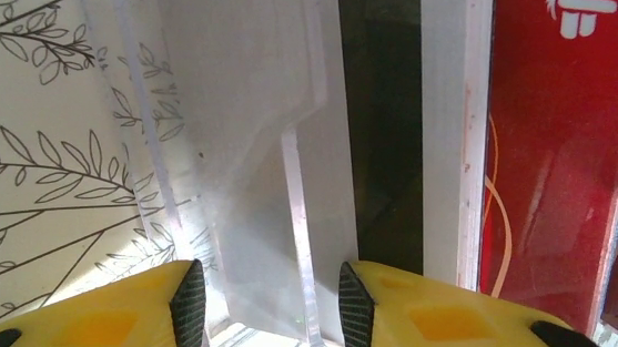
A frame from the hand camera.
- the red card seen at (551,132) lateral offset relative to the gripper (mm): right by 50
- Wrist image vertical direction from the gripper axis for the red card seen at (551,132): up
- the red card seen at (551,132) range from camera (mm): 77
